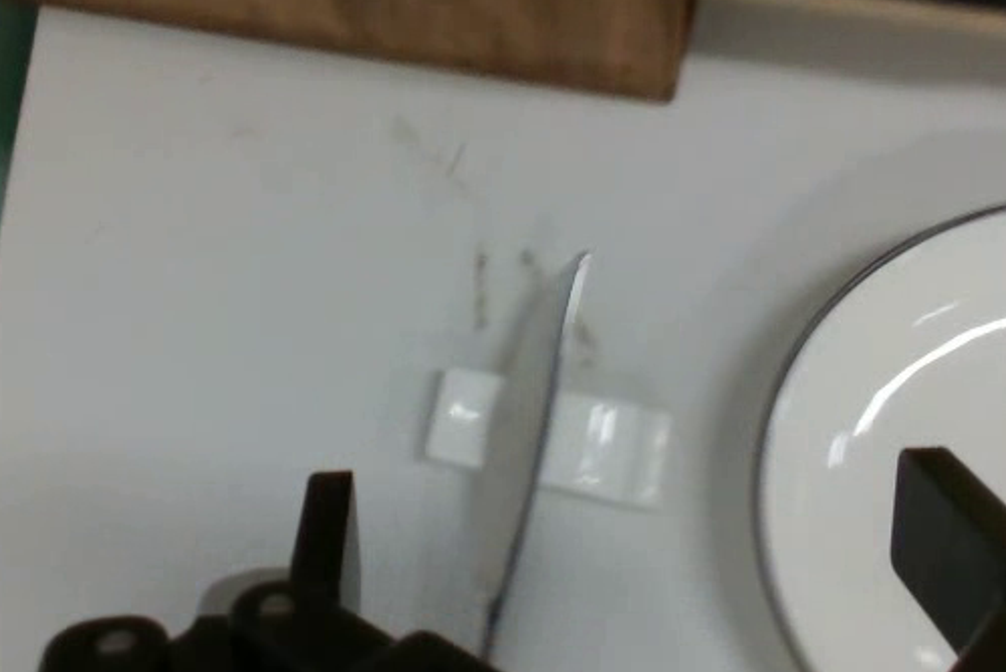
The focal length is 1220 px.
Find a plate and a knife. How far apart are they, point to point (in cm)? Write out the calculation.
Plate: at (938, 350), depth ~ 36.2 cm
Knife: at (505, 495), depth ~ 38.7 cm
Difference across the image ~ 13.4 cm
Depth difference = 38.7 - 36.2 = 2.5 cm
Distance = sqrt(difference across the image**2 + depth difference**2) = sqrt(13.4**2 + 2.5**2) = 13.6 cm
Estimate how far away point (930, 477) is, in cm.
17.0
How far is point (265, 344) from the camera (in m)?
0.417
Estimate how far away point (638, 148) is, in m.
0.407
